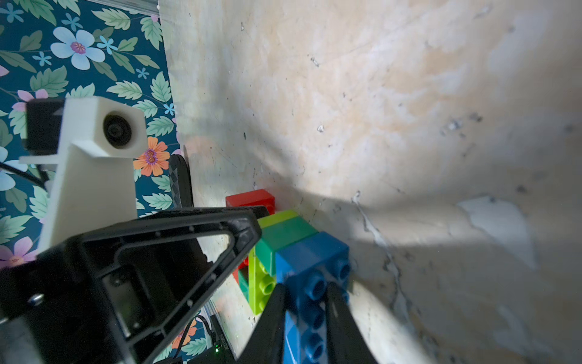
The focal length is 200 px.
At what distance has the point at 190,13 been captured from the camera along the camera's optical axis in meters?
0.282

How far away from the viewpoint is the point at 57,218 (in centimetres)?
9.9

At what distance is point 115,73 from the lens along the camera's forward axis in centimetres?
54.2

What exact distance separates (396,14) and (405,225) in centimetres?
6.7

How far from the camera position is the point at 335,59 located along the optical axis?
88mm

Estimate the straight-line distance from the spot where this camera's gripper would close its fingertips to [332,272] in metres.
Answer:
0.017

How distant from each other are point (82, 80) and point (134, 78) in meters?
0.105

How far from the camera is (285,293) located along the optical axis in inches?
3.47

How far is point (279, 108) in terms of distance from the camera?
5.01 inches

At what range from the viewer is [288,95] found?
118mm

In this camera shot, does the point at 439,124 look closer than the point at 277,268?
Yes

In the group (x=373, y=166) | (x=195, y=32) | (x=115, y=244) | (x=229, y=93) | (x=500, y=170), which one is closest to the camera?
(x=500, y=170)

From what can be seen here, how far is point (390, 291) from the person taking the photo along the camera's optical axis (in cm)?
8.5

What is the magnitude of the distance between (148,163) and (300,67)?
65.4cm

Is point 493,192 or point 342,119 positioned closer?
point 493,192

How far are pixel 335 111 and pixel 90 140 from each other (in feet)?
0.393

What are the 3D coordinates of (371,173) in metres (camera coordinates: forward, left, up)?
(0.083, -0.029, 0.002)

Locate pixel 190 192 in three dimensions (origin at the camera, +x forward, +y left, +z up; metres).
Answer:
(0.496, 0.266, -0.034)

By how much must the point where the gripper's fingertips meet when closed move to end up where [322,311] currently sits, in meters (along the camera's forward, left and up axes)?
(-0.004, -0.010, -0.005)

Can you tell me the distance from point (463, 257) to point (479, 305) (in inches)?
0.53

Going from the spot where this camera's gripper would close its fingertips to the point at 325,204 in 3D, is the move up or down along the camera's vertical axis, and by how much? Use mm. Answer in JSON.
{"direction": "up", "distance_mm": 37}

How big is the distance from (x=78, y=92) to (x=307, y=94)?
27.65 inches

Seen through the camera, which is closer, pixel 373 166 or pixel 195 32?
pixel 373 166

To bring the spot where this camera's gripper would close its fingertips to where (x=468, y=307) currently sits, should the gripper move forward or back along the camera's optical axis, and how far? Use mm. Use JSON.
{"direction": "back", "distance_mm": 32}

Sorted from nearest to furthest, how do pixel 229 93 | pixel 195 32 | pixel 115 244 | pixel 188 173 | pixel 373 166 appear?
pixel 373 166 < pixel 115 244 < pixel 229 93 < pixel 195 32 < pixel 188 173

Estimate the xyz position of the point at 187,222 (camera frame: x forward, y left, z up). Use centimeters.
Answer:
(11.2, 6.2, -2.3)

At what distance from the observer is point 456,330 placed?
0.067 m
